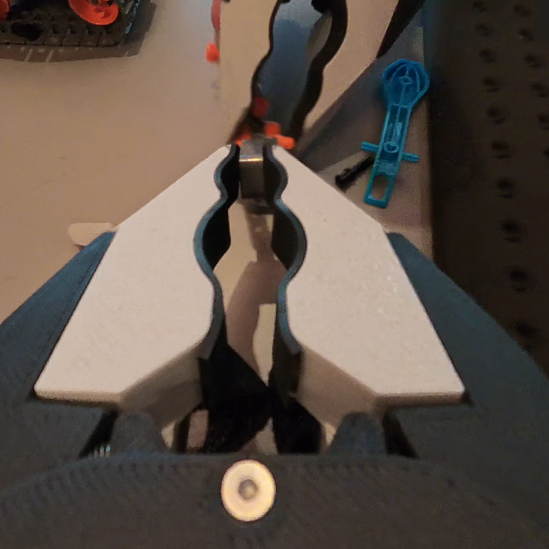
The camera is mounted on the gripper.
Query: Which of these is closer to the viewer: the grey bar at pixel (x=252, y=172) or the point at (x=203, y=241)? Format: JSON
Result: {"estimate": "point at (x=203, y=241)"}
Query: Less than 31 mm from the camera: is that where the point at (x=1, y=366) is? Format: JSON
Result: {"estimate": false}
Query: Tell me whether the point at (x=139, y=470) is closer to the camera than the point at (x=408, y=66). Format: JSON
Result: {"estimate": true}
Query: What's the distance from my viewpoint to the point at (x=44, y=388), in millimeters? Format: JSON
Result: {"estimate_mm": 67}
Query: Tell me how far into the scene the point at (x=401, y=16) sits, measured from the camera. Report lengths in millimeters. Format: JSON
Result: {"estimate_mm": 170}
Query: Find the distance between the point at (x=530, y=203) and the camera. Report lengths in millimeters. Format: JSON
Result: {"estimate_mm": 190}
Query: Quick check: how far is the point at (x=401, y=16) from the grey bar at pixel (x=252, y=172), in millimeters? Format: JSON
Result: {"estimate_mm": 108}
